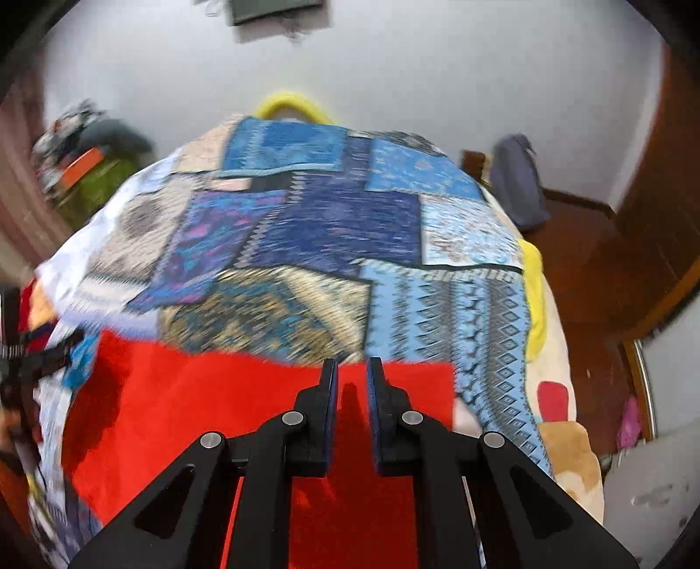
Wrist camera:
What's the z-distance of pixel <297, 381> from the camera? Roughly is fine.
About 20 cm
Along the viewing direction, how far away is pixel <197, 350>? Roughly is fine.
About 22 cm
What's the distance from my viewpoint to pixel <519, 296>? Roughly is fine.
About 26 cm
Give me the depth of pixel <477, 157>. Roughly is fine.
About 59 cm
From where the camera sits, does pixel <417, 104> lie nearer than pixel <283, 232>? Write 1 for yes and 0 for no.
0
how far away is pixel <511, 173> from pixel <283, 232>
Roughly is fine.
About 117 cm
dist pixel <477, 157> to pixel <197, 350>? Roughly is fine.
About 74 cm
